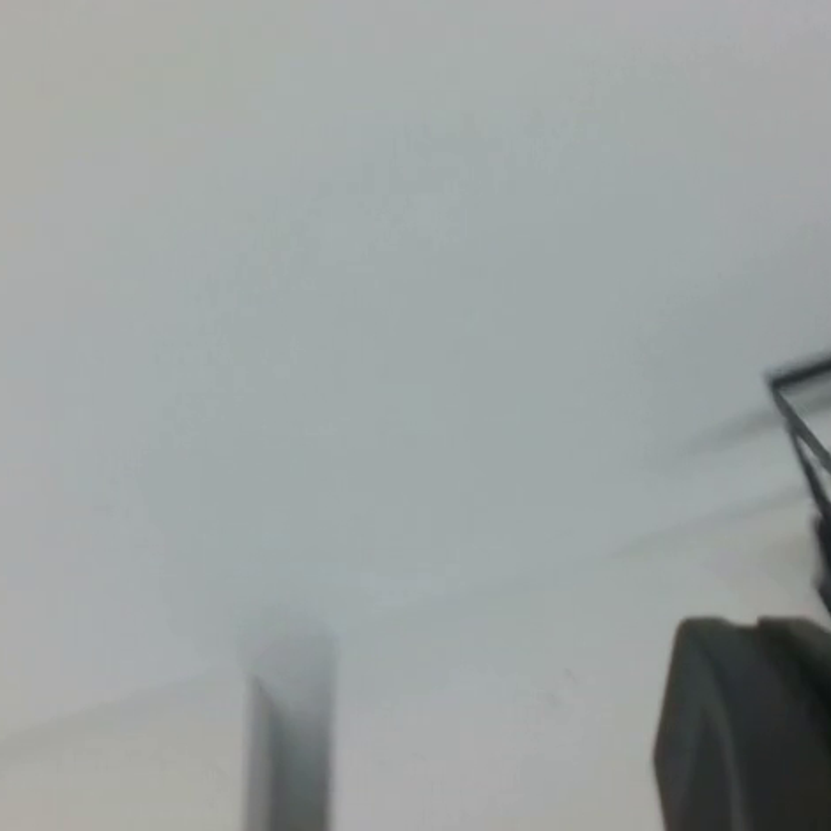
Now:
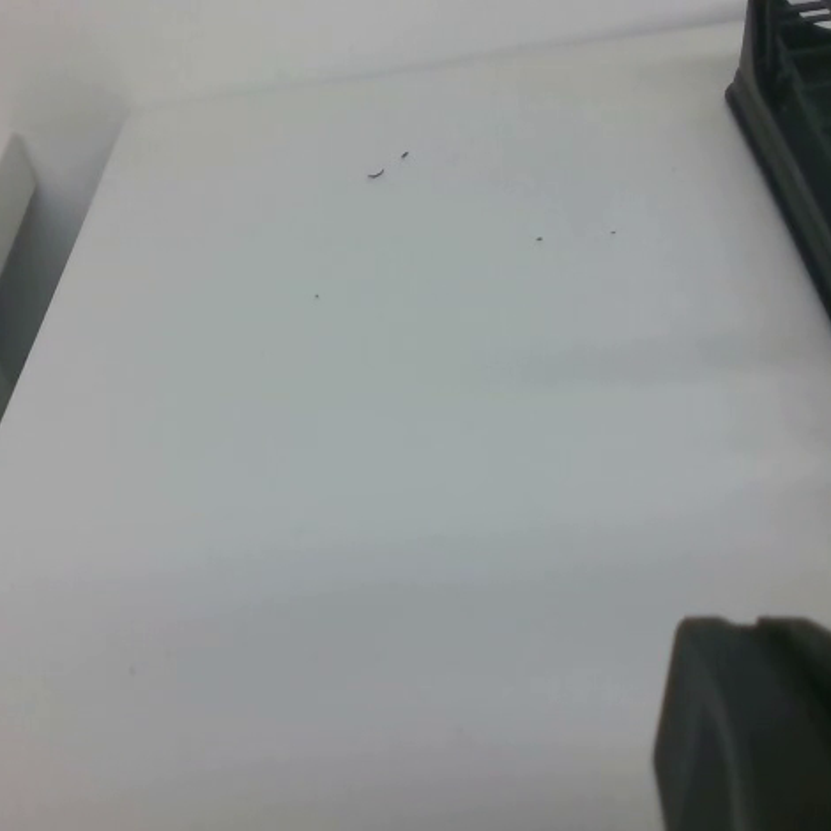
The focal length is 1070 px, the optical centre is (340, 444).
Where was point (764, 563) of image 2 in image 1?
out of view
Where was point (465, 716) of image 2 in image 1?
out of view
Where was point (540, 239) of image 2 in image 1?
hidden
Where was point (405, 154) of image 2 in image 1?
[553, 701]
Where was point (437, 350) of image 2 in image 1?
out of view
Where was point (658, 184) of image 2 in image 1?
hidden
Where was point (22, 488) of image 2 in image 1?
out of view
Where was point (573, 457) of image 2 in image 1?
out of view
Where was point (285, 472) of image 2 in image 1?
out of view
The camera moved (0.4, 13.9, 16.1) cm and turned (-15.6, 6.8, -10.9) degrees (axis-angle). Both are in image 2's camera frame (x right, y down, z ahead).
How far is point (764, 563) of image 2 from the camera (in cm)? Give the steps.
Same point in image 1: out of view, so can't triangulate
Estimated depth ≈ 33.5 cm
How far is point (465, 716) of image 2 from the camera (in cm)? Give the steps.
Same point in image 1: out of view, so can't triangulate
Estimated depth ≈ 31.0 cm
